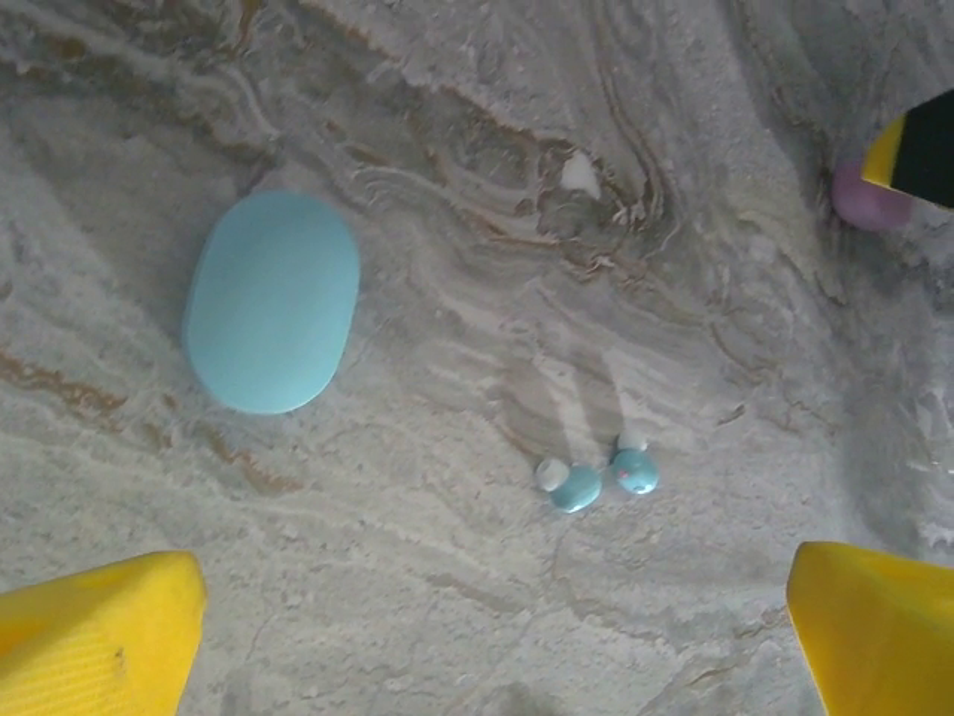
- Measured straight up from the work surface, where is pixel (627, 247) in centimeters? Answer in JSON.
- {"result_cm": 0}
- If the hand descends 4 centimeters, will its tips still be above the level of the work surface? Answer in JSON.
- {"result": true}
